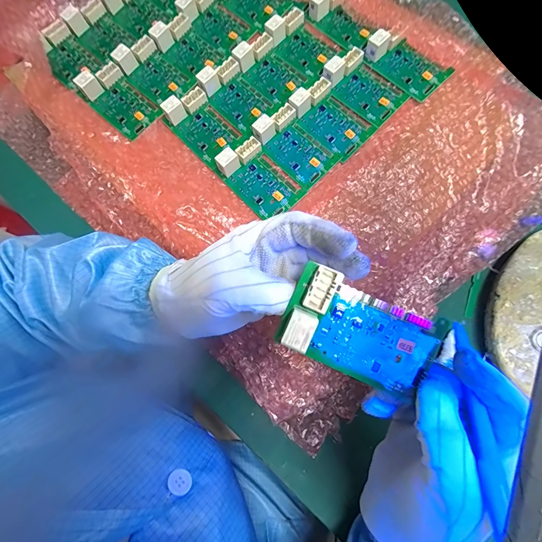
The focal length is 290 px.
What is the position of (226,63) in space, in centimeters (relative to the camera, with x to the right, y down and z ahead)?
(-5.5, -25.8, 36.2)

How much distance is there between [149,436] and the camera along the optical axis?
9.88 inches

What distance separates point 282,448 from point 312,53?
471 mm

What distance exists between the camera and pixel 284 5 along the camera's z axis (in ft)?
1.29

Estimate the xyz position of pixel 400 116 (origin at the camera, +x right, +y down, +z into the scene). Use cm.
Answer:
(15.4, -18.4, 34.6)

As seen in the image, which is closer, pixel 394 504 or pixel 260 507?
pixel 394 504

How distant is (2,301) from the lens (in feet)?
0.83

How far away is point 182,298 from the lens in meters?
0.20

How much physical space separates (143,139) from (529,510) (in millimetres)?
420

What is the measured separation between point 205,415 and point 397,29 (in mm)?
549

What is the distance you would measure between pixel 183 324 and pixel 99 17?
1.504 feet

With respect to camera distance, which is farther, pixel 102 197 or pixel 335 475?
pixel 102 197

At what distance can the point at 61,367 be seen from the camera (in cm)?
27.0

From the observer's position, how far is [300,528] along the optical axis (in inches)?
15.90

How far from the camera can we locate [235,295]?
184mm

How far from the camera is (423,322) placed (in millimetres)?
187

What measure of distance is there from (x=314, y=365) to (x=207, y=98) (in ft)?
1.12

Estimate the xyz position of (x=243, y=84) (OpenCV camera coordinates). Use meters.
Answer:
(-0.035, -0.238, 0.371)

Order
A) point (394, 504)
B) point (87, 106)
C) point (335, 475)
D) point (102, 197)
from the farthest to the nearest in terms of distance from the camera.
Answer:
1. point (87, 106)
2. point (102, 197)
3. point (335, 475)
4. point (394, 504)

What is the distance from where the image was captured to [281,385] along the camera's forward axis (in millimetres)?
286

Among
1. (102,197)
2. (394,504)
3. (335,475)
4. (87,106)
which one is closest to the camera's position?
(394,504)

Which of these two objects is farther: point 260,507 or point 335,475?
point 260,507

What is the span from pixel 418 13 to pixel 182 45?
0.33 meters
